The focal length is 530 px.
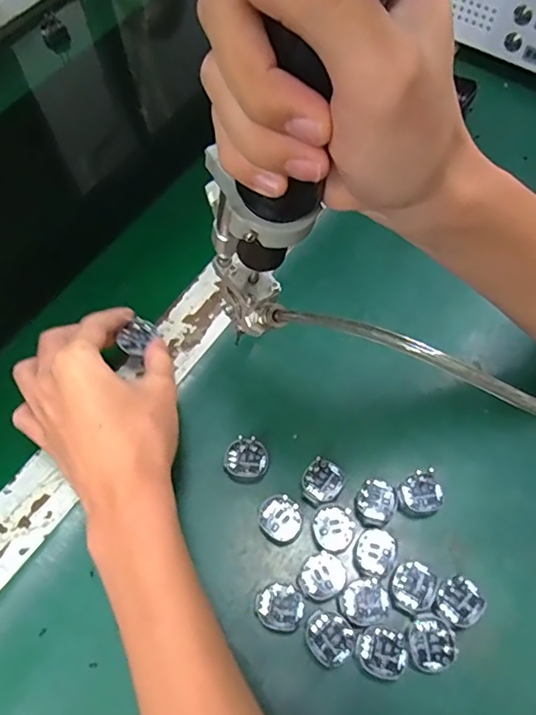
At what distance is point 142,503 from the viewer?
0.271 meters

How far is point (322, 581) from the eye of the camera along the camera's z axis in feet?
1.029

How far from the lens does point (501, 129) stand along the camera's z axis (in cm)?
55.3

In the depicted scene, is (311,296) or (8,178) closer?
(311,296)

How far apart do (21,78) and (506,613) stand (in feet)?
2.495

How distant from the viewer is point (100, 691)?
299mm

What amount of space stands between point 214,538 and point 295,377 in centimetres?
12.0

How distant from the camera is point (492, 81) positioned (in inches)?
21.42

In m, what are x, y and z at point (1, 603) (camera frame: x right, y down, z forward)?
(-0.160, 0.148, 0.320)

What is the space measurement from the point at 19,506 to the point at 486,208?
1.063 feet

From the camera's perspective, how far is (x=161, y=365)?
336 millimetres

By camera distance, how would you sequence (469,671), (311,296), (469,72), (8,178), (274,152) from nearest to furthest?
1. (274,152)
2. (469,671)
3. (311,296)
4. (469,72)
5. (8,178)

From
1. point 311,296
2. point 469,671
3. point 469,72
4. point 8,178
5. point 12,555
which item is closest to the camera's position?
point 469,671

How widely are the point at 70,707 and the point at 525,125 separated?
618 mm

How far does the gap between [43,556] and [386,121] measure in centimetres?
31.9

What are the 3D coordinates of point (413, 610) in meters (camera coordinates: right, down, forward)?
(0.083, 0.144, 0.304)

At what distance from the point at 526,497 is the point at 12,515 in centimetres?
32.9

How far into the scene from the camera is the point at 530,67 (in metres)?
0.517

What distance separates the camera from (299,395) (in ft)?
1.219

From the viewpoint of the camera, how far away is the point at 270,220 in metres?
0.208

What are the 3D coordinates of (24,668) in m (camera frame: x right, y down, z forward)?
(-0.137, 0.176, 0.301)

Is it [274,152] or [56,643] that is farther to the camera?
[56,643]

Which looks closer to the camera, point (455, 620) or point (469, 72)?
point (455, 620)
